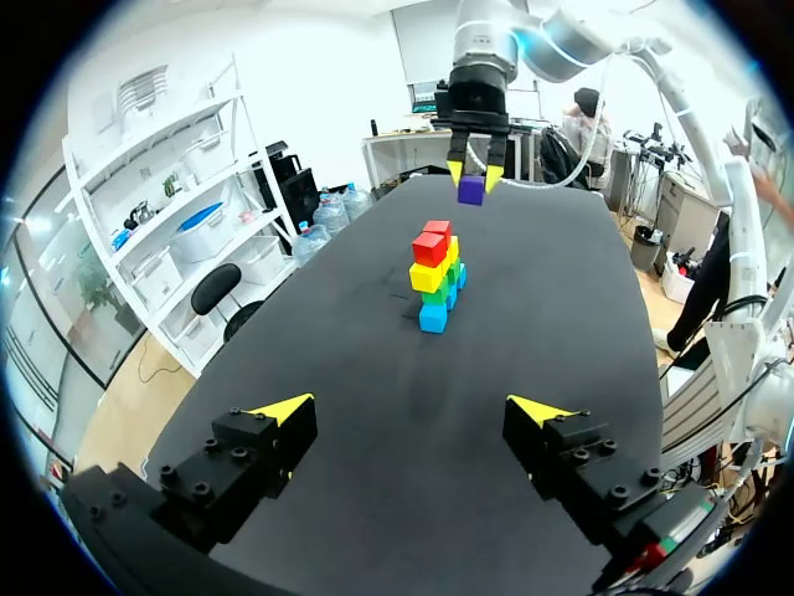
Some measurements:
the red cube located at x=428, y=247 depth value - 0.300 meters
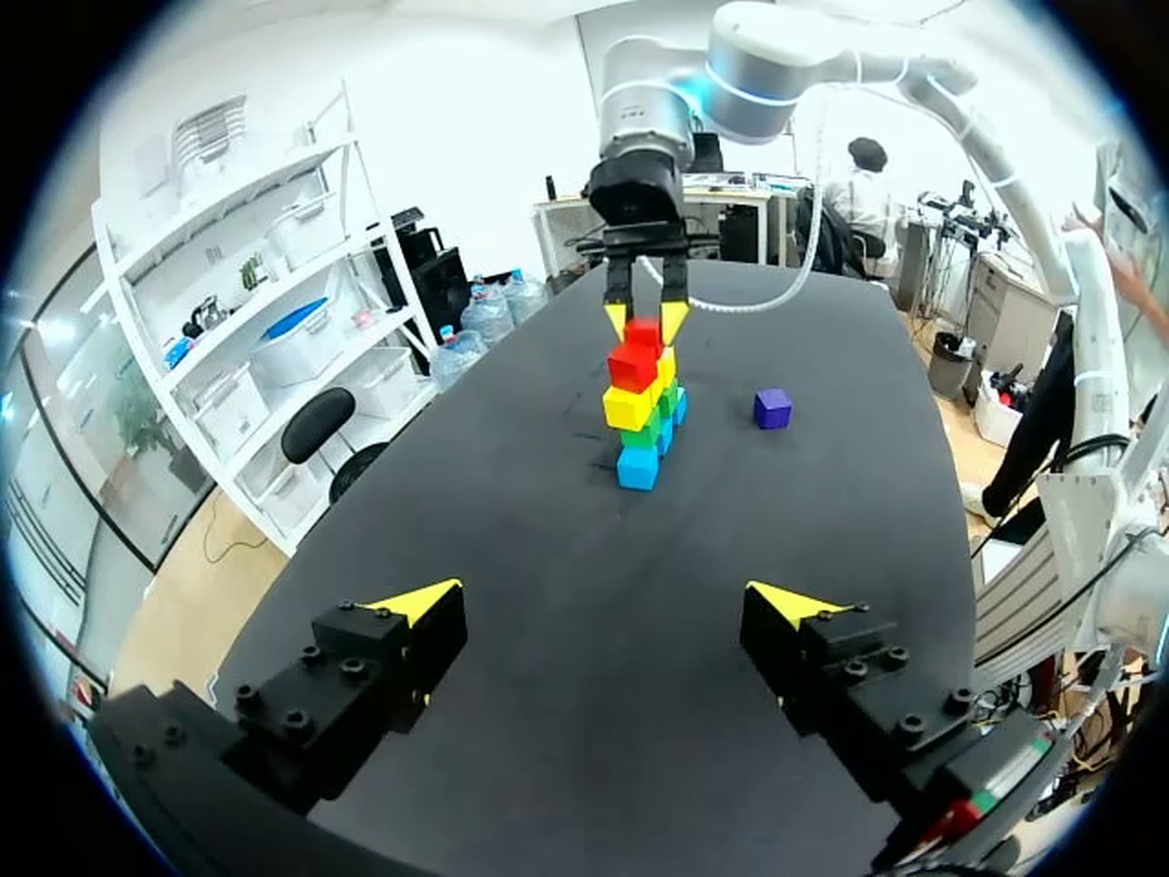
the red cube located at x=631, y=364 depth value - 0.301 meters
